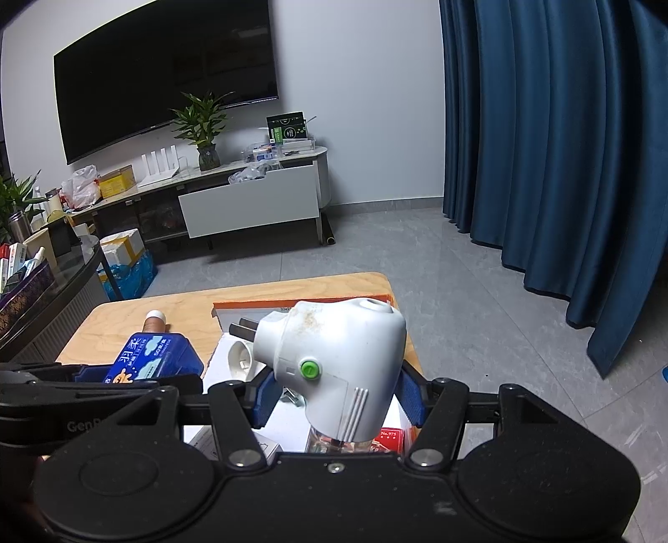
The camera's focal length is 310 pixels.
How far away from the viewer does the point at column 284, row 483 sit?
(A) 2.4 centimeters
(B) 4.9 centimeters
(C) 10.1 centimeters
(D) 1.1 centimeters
B
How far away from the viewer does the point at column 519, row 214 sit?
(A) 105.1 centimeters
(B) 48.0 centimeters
A
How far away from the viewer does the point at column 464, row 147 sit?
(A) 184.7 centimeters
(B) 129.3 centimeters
B
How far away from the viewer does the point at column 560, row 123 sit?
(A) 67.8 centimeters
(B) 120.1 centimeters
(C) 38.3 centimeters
A
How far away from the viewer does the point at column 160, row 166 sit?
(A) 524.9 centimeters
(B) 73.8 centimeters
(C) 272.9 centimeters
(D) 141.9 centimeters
D
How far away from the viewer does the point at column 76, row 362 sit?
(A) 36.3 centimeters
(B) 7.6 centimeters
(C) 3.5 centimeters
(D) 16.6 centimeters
A
